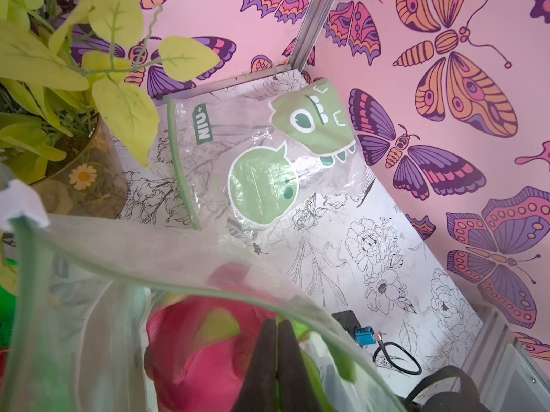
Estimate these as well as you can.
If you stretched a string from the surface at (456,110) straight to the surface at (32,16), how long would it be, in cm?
Roughly 56.4 centimetres in a straight line.
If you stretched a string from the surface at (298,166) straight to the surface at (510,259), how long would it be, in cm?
Roughly 46.2 centimetres in a straight line.
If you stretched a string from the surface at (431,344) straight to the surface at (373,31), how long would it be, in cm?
Roughly 59.2 centimetres in a straight line.
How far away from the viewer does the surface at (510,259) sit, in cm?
About 44.4 centimetres.
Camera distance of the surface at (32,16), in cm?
The depth is 16.9 centimetres.
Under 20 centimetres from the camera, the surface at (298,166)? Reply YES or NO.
NO
